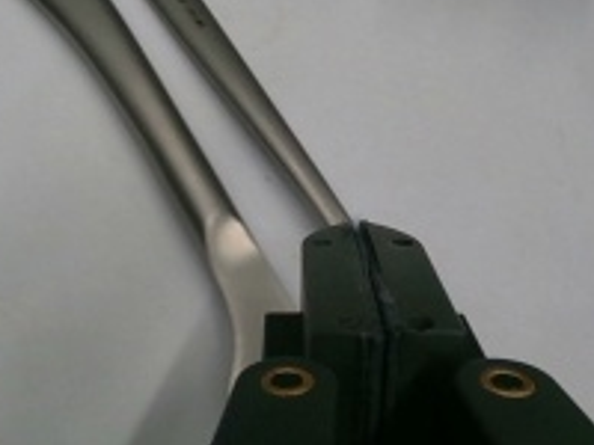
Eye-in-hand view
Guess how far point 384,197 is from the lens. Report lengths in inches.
6 inches.

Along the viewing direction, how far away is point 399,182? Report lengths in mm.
160 millimetres.

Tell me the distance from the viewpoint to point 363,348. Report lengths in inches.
3 inches.

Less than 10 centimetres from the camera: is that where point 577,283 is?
No.

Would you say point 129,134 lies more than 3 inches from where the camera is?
Yes.

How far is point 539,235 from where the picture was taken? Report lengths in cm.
16 centimetres.

